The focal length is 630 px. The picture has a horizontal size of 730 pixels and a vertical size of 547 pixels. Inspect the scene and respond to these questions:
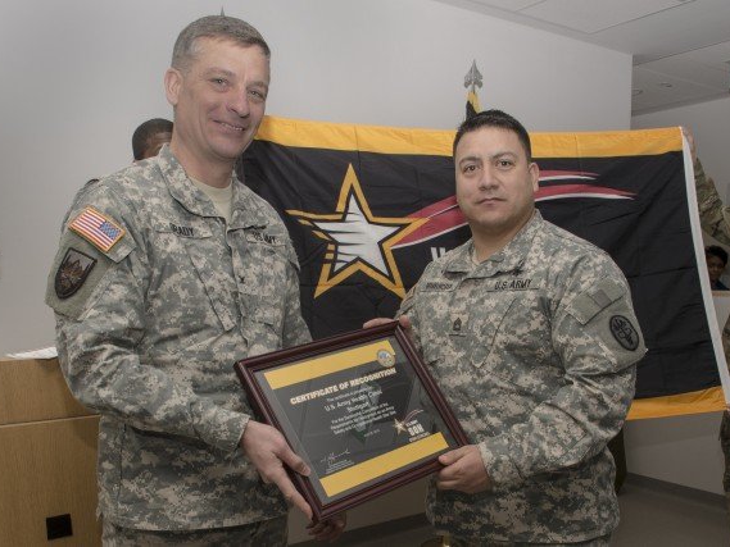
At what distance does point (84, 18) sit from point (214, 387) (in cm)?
189

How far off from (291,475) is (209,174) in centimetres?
68

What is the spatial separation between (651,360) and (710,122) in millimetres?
3901

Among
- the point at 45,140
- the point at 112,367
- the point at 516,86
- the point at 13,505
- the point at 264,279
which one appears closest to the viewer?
the point at 112,367

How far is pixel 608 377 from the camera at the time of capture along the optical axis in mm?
1393

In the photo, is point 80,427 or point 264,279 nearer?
point 264,279

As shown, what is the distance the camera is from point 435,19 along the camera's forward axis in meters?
3.34

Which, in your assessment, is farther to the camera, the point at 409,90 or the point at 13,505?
the point at 409,90

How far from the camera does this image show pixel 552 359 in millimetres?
1462

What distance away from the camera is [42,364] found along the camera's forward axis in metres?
1.93

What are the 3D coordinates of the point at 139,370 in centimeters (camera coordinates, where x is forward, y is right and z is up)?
(117, -42, -18)

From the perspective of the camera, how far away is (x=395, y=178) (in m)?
2.65

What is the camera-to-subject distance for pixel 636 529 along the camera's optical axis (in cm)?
359

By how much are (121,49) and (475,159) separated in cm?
171

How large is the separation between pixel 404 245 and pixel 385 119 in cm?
89

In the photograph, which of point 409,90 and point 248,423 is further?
point 409,90

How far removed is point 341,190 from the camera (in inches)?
99.8

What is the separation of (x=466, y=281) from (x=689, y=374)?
5.63 feet

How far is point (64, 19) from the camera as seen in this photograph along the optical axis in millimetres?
2435

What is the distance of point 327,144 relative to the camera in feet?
8.32

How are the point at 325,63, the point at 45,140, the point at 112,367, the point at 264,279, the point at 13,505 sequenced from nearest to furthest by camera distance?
1. the point at 112,367
2. the point at 264,279
3. the point at 13,505
4. the point at 45,140
5. the point at 325,63

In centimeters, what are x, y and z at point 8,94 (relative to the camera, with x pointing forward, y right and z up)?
(236, -133, 67)

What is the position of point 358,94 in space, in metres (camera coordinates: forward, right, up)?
(3.14, -0.03, 0.90)
